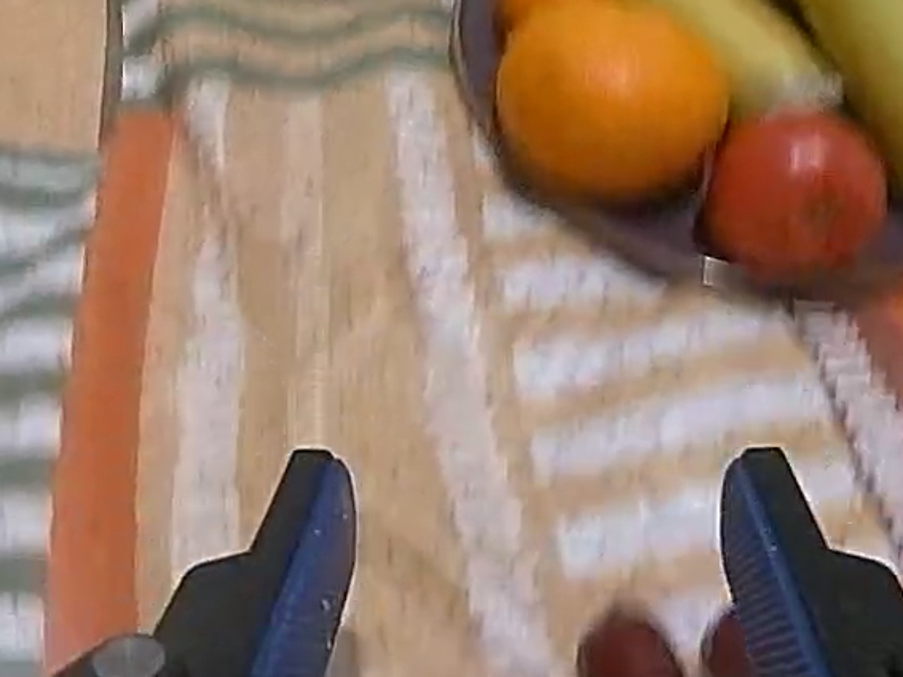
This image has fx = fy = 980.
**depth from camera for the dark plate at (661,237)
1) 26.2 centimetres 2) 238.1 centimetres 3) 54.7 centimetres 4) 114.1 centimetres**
1

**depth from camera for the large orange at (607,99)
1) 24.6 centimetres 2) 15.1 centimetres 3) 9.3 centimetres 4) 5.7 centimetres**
1

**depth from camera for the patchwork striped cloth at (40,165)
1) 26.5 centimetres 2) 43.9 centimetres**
1

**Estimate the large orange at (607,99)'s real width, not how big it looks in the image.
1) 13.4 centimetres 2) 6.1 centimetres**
2

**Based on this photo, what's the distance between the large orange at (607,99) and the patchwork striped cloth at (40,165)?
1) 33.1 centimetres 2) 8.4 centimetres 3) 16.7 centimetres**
3

